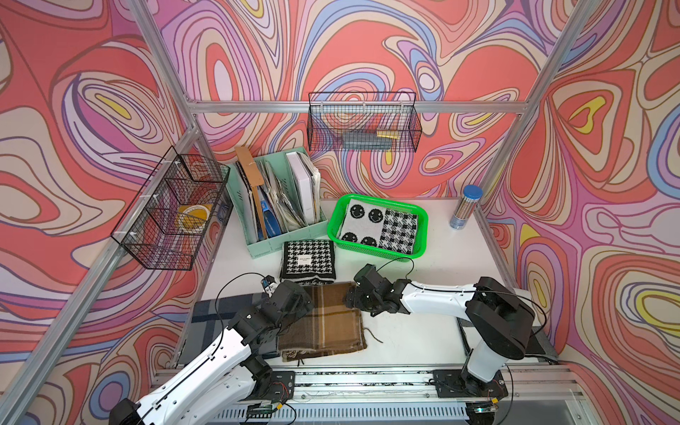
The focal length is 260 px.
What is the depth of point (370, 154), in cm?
109.4
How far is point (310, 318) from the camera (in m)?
0.837
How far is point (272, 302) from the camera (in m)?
0.588
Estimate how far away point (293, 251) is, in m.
0.973
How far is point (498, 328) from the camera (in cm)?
45.7
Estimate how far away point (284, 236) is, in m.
0.988
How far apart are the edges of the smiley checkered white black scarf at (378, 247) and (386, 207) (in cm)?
18.1
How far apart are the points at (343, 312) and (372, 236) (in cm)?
32.1
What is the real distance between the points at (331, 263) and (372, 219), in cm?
26.8
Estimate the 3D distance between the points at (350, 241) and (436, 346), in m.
0.456
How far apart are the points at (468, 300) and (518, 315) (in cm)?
9.4
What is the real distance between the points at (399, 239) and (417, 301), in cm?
44.3
